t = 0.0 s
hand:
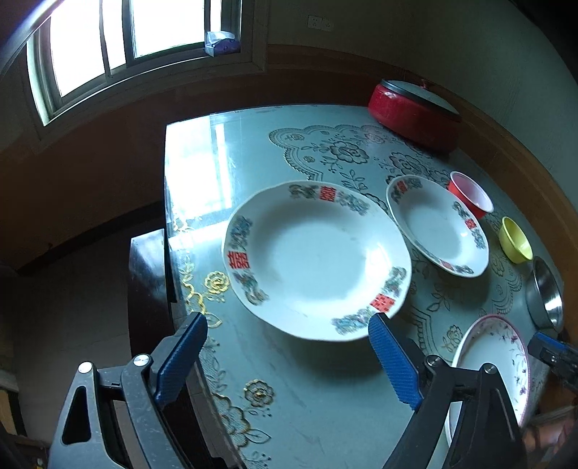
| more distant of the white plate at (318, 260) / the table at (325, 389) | The white plate. |
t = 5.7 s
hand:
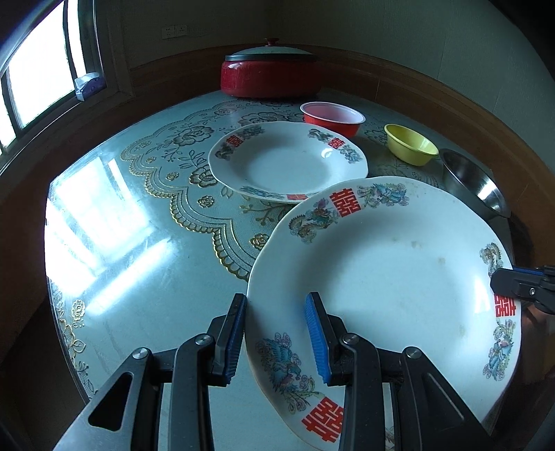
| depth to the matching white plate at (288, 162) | 28.5cm. |
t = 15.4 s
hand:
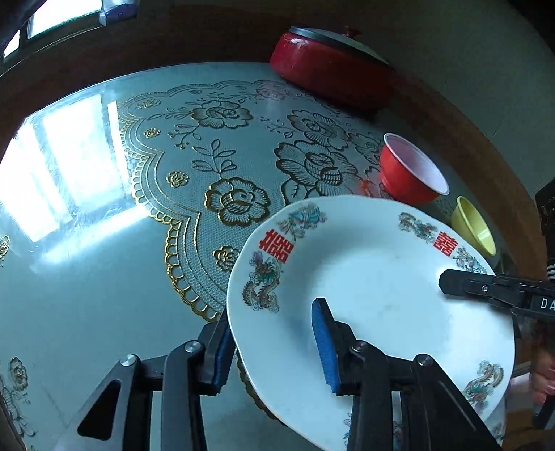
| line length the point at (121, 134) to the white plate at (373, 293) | 31.0cm. |
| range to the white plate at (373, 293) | 15.1cm. |
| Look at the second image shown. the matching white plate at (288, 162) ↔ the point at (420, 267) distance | 21.9cm. |
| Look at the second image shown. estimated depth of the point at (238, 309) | 10.5cm. |
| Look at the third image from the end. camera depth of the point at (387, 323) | 8.8cm. |
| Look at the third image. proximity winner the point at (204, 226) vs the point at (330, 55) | The point at (204, 226). |
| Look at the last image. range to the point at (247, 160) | 22.3cm. |
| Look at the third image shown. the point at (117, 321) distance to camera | 10.3cm. |
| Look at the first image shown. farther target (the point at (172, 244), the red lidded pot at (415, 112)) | The red lidded pot at (415, 112). |
